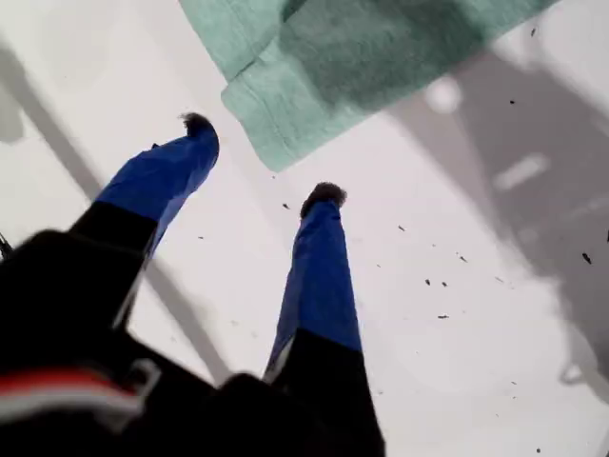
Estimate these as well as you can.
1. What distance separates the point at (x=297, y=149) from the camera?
The distance from the camera to the point at (x=297, y=149) is 24.7 cm.
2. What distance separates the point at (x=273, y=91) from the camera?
The distance from the camera to the point at (x=273, y=91) is 23.2 cm.
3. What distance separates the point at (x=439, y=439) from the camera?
The distance from the camera to the point at (x=439, y=439) is 34.1 cm.
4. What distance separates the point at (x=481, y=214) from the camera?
The distance from the camera to the point at (x=481, y=214) is 22.4 cm.
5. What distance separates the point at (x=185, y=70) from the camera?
The distance from the camera to the point at (x=185, y=70) is 24.9 cm.
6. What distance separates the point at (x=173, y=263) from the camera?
The distance from the camera to the point at (x=173, y=263) is 35.8 cm.
